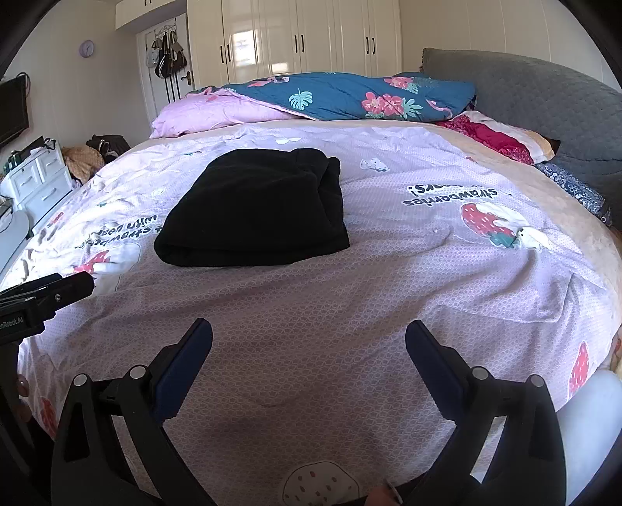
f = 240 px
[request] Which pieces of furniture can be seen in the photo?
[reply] bed, wardrobe, white drawers
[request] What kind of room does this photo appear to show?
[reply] a bedroom
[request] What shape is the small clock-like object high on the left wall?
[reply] round
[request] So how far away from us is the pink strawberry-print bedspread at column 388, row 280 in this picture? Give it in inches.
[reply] 7.4 in, roughly.
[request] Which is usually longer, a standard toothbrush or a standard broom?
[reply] a standard broom
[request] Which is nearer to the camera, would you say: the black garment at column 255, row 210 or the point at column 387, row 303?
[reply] The point at column 387, row 303.
